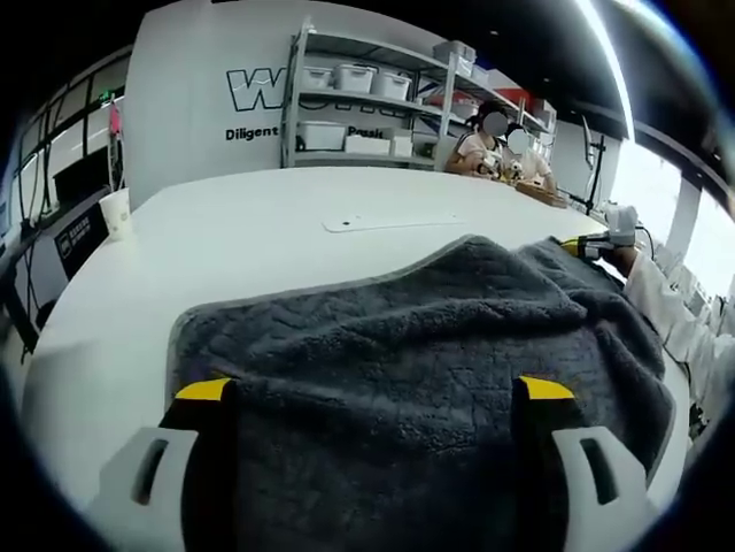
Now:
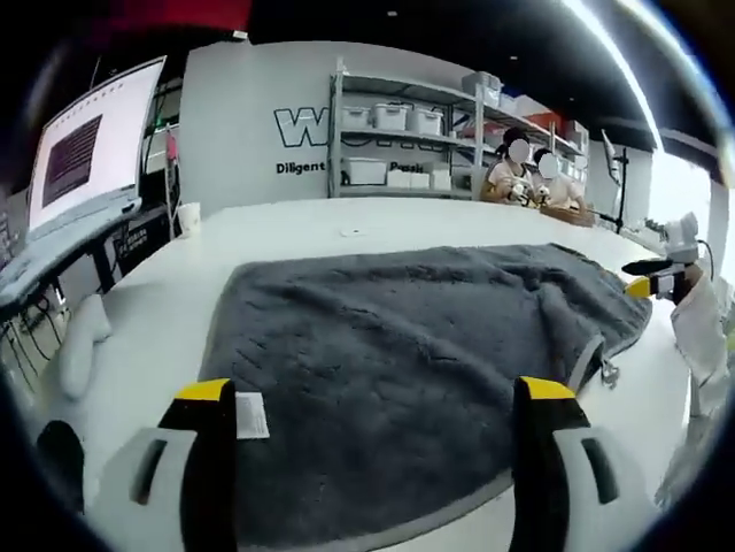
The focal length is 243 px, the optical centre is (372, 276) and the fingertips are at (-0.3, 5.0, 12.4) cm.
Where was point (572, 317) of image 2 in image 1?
[635, 365]
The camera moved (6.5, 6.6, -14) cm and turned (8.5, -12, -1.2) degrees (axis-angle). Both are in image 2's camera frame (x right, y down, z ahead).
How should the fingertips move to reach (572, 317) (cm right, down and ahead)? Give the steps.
Same point in image 1: (635, 365)
Lens distortion: too large to triangulate
Estimated depth ≈ 17.6 cm
Right of the camera ≈ 19.7 cm
Down from the camera ≈ 4.1 cm
From the fingertips = (right, down, depth) − fingertips = (19.7, 4.1, 17.6) − (-0.3, 5.0, 12.4) = (20.0, -0.9, 5.2) cm
Between the fingers? no
